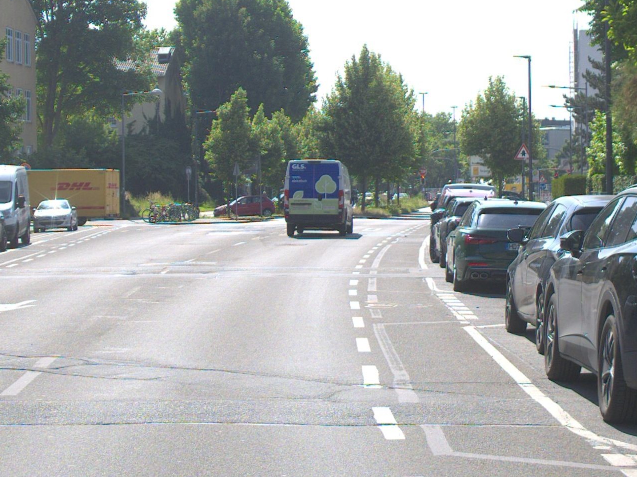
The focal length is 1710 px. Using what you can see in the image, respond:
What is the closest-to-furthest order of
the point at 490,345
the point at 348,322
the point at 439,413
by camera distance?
the point at 439,413 < the point at 490,345 < the point at 348,322

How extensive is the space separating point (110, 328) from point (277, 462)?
9.65 meters

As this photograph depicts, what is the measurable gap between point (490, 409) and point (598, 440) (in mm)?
1549

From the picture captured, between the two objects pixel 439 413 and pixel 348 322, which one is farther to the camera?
pixel 348 322

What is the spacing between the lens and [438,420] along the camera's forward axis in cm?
1155

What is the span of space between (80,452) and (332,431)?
1.79 meters

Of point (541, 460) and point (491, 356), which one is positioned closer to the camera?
point (541, 460)

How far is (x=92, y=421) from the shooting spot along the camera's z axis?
11391 mm

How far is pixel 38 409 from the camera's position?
40.1 feet

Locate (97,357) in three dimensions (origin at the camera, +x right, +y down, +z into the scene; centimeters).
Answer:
(-207, 111, 1602)

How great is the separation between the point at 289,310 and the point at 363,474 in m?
12.4

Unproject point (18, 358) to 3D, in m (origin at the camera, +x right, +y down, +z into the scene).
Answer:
(-2.83, 1.12, 16.08)

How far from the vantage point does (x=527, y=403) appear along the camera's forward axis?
41.3 ft

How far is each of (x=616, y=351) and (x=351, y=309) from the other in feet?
34.5

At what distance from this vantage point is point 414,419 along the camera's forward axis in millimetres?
11617

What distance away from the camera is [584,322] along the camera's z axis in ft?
43.9

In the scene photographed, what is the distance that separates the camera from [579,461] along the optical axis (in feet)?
32.4

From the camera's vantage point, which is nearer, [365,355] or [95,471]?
[95,471]

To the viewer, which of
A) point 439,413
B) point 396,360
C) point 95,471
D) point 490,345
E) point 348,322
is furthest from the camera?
point 348,322

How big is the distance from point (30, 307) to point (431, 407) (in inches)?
450

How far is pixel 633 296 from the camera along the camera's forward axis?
36.3 feet

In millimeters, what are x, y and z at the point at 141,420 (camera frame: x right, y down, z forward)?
(-1189, 1216, 11442)

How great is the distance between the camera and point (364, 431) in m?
11.0
